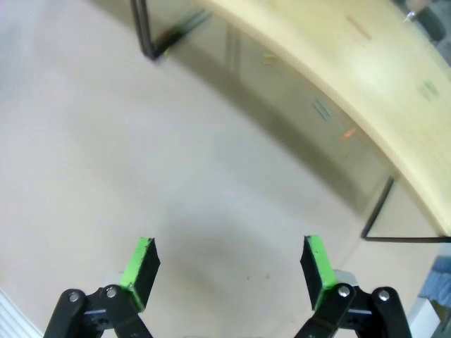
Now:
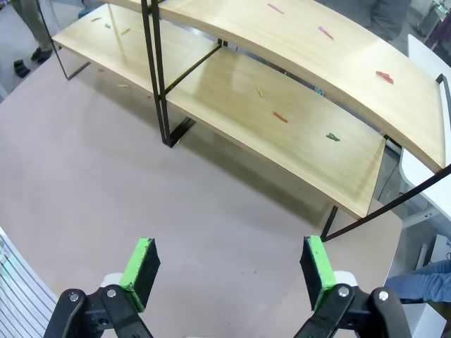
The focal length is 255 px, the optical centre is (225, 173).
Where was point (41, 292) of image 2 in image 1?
out of view
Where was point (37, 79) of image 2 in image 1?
out of view
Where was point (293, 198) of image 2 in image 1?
[335, 168]
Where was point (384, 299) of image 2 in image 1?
on the gripper
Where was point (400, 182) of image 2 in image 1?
hidden
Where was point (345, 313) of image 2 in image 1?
on the gripper
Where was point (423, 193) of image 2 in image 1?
out of view
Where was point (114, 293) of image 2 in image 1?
on the gripper
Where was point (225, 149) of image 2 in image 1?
[241, 72]
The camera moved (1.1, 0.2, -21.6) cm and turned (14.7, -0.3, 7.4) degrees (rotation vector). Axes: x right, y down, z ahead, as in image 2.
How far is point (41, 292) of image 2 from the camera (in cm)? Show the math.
Match in image 1: out of view, so can't triangulate
Estimated depth ≈ 50.9 cm
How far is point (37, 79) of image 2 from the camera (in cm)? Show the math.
Match in image 1: out of view, so can't triangulate
Estimated depth ≈ 62.2 cm
